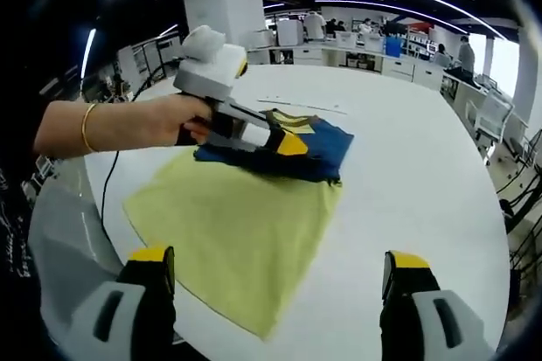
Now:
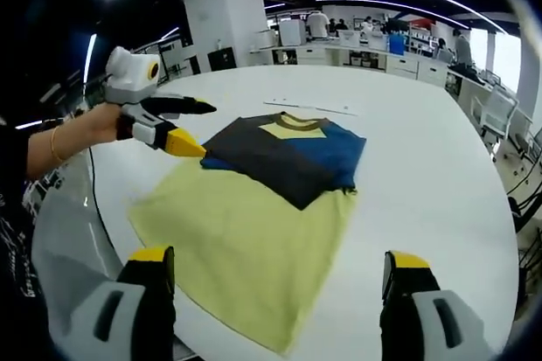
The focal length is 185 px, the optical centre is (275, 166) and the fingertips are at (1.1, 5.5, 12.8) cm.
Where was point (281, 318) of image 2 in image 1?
[264, 304]
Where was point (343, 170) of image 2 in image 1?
[330, 164]
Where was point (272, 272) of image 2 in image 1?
[257, 258]
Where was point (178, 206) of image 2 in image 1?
[171, 196]
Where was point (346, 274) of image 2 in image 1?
[329, 262]
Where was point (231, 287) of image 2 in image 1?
[217, 271]
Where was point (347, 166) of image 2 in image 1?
[334, 160]
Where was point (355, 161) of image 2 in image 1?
[341, 155]
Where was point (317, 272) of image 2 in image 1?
[300, 259]
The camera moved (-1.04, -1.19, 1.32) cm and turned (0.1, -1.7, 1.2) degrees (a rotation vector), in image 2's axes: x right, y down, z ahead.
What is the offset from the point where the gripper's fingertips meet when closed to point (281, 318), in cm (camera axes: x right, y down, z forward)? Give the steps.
Same point in image 1: (264, 304)
Lens distortion: too large to triangulate
Estimated depth ≈ 14.4 cm
Right of the camera ≈ 0.6 cm
Down from the camera ≈ 15.9 cm
From the fingertips = (right, down, depth) - fingertips = (0.6, 15.9, 14.4) - (1.1, 5.5, 12.8) = (-0.5, 10.4, 1.6) cm
Would the fingertips close on that exact spot? no
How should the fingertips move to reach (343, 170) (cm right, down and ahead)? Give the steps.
Same point in image 1: (330, 164)
Lens distortion: small
Corrected for the turn = (330, 164) rotated by (-0.1, 1.7, -1.2) degrees = (336, 163)
Parallax in x = 336 - 343 = -7 px, too small to triangulate
Estimated depth ≈ 28.3 cm
Right of the camera ≈ 10.9 cm
Down from the camera ≈ 0.8 cm
From the fingertips = (right, down, depth) - fingertips = (10.9, 0.8, 28.3) - (1.1, 5.5, 12.8) = (9.8, -4.7, 15.5) cm
Would the fingertips close on that exact spot? no
